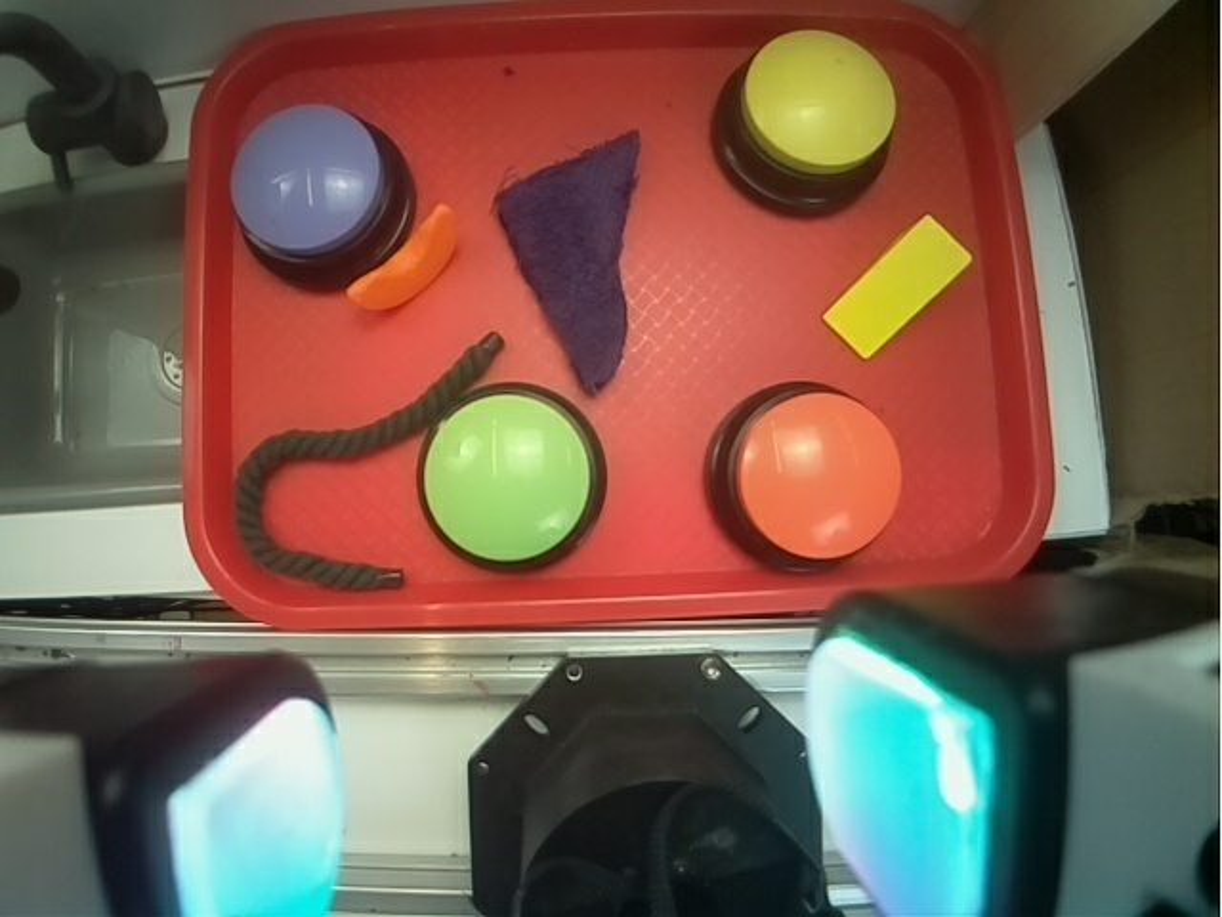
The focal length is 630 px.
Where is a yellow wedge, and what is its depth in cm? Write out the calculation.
Position in the image: (896, 287)
Edge pixels: (874, 264), (921, 311)
Span in pixels = √((921 - 874)² + (311 - 264)²) = 66 px
True span ≈ 3.3 cm
Depth = focal length × true span / span in pixels = 630 × 3.3 / 66 = 31.5 cm
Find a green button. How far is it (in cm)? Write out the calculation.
Position in the image: (510, 472)
Edge pixels: (419, 476), (602, 476)
Span in pixels = 602 - 419 = 183 px
True span ≈ 7.7 cm
Depth = focal length × true span / span in pixels = 630 × 7.7 / 183 = 26.5 cm
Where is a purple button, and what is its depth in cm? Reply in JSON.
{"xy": [310, 182], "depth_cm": 26.7}
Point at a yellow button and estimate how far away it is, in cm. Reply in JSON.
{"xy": [820, 94], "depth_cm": 27.6}
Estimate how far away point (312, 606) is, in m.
0.277
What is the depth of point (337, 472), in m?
0.292
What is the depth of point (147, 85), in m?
0.293
